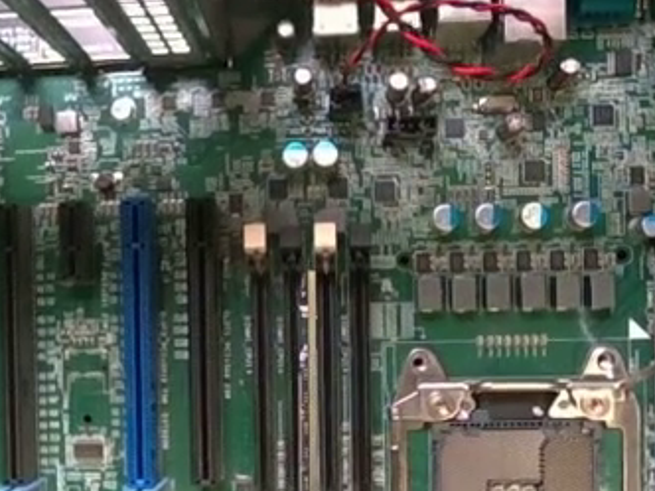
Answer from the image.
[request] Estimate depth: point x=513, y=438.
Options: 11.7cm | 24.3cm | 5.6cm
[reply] 24.3cm
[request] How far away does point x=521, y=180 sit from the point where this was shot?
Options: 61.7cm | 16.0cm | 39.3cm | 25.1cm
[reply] 25.1cm
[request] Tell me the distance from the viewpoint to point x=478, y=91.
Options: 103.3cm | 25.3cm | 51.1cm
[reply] 25.3cm
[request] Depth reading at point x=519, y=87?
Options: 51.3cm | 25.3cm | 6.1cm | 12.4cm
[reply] 25.3cm
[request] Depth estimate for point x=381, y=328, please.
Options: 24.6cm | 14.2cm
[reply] 24.6cm
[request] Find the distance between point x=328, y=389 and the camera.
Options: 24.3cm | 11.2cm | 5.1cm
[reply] 24.3cm
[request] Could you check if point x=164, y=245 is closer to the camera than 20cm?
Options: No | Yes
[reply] No
